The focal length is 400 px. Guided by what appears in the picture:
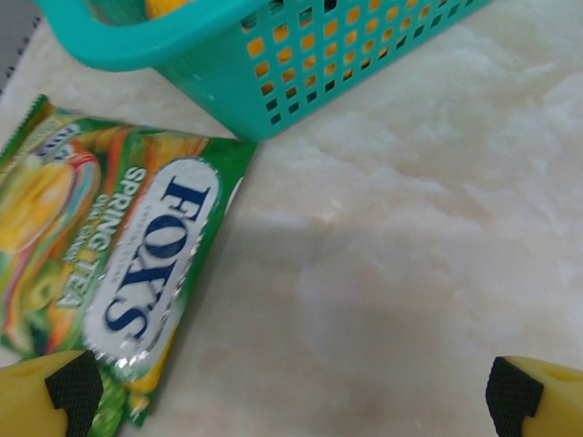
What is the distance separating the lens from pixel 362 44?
0.606ft

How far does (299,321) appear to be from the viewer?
0.174 m

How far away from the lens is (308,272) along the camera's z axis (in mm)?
183

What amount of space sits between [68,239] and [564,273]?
0.218 m

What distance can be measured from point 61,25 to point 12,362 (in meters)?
0.161

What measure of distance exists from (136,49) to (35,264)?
126mm

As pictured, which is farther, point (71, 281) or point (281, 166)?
point (281, 166)

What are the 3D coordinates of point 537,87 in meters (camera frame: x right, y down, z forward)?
(0.122, -0.065, 0.197)

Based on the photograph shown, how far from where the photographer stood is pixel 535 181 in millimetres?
178

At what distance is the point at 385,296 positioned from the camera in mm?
171

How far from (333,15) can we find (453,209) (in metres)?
0.098

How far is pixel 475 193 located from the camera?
182 millimetres

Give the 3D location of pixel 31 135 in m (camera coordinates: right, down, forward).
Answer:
(-0.147, -0.047, 0.224)

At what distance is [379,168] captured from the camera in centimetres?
19.7

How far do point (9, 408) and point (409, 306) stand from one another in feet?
0.463

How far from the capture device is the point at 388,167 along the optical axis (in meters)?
0.196

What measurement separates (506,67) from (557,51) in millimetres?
26

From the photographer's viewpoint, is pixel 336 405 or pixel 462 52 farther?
pixel 462 52

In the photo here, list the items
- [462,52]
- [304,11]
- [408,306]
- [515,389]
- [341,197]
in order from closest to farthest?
[515,389] < [304,11] < [408,306] < [341,197] < [462,52]

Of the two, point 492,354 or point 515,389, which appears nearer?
point 515,389

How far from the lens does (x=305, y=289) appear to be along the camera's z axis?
0.180 meters

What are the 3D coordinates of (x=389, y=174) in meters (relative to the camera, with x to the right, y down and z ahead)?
(0.048, -0.021, 0.195)

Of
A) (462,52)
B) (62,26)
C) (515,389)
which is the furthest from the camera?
(462,52)
